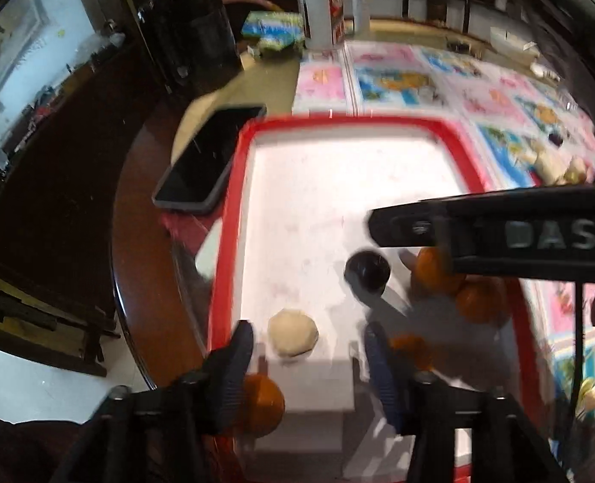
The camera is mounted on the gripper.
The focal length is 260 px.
[request] Does the camera see the surface at (253, 309) from a shorter distance than the surface at (357, 164)?
[reply] Yep
[request] Does the camera see the surface at (115, 329) from a shorter distance than the surface at (493, 101)?
[reply] Nope
[request] Estimate the camera's range to the surface at (417, 184). (in millimeters)
[reply] 213 millimeters
